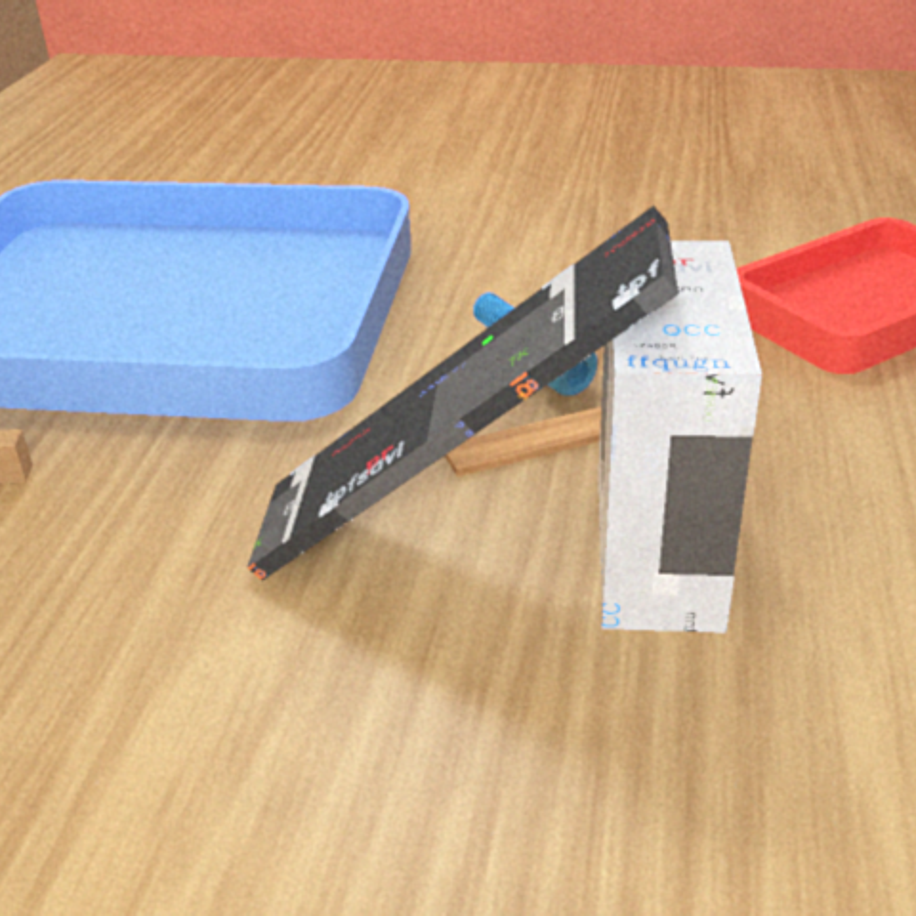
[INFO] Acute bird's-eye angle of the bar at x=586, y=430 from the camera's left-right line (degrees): 20°
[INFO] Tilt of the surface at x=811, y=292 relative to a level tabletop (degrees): 0°
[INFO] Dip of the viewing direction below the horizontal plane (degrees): 36°
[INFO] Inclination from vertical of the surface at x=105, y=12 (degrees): 0°
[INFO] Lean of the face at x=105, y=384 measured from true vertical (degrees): 0°
